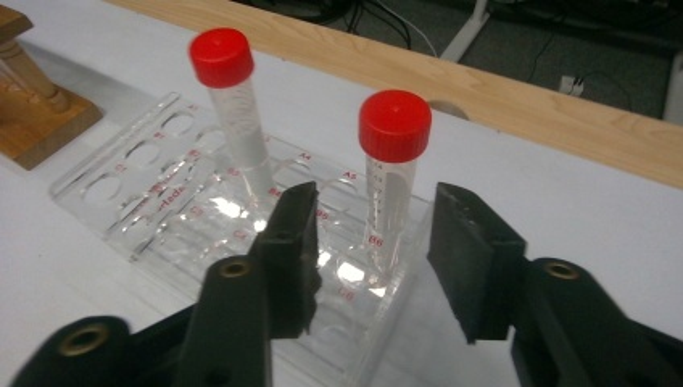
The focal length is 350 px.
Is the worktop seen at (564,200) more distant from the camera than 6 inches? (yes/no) yes
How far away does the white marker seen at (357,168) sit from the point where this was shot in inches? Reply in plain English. There isn't a white marker in this view.
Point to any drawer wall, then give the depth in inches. I can't spot any drawer wall.
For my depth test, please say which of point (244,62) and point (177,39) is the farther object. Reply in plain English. Between point (244,62) and point (177,39), the greater distance from the camera belongs to point (177,39).
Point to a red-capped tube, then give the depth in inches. (390,183), 4 inches
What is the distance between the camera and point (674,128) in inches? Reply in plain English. The distance between the camera and point (674,128) comes out to 11 inches.
